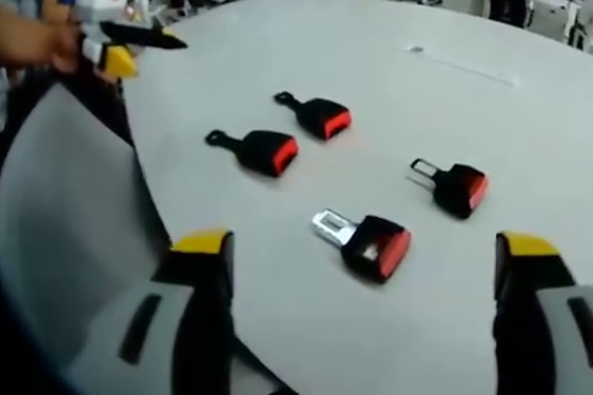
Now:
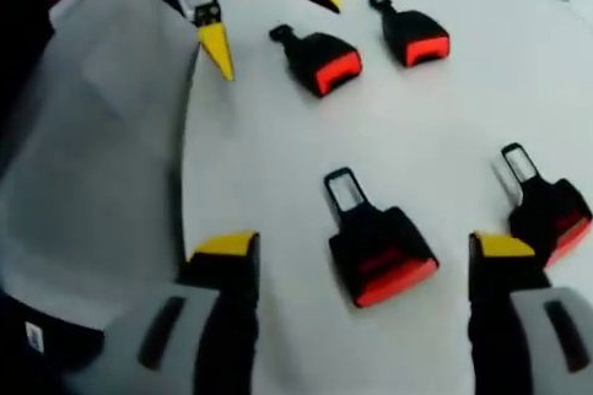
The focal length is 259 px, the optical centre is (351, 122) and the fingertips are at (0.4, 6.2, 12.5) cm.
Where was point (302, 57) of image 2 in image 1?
[251, 151]
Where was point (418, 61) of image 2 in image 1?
[333, 133]
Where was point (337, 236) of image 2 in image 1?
[344, 245]
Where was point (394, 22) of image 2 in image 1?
[304, 111]
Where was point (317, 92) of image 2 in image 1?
[274, 174]
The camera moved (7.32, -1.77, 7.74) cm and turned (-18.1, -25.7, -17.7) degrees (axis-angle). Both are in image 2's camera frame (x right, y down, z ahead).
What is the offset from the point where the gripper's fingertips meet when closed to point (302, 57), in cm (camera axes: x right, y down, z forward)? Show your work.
Same point in image 1: (251, 151)
Lens distortion: small
Corrected for the turn = (251, 151) rotated by (18.1, 25.7, 17.7) degrees = (379, 56)
Parallax in x = 379 - 302 = 77 px
Pixels from centre = 379 - 351 = 28 px
Depth = (focal length × move right - pixels from centre × move ahead) / parallax = (259 × 7.32 - 28 × 7.74) / 77 = (1895.88 - 216.72) / 77 = 1679.16 / 77 = 21.8 cm
Right of the camera ≈ -4.3 cm
Down from the camera ≈ -5.7 cm
Offset = (right, down, depth) - fingertips = (-4.3, -5.7, 21.8) - (0.4, 6.2, 12.5) = (-4.7, -11.9, 9.3) cm
If I closed now, would that point be between the fingertips? no
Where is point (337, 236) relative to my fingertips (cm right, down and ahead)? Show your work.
Same point in image 1: (344, 245)
Lens distortion: small
Corrected for the turn = (344, 245) rotated by (18.1, 25.7, 17.7) degrees = (436, 170)
Parallax in x = 436 - 337 = 99 px
Pixels from centre = 436 - 351 = 85 px
Depth = (focal length × move right - pixels from centre × move ahead) / parallax = (259 × 7.32 - 85 × 7.74) / 99 = (1895.88 - 657.9) / 99 = 1237.98 / 99 = 12.5 cm
Right of the camera ≈ -0.8 cm
Down from the camera ≈ 5.9 cm
Offset = (right, down, depth) - fingertips = (-0.8, 5.9, 12.5) - (0.4, 6.2, 12.5) = (-1.2, -0.3, 0.0) cm
If I closed now, would that point be between the fingertips? yes
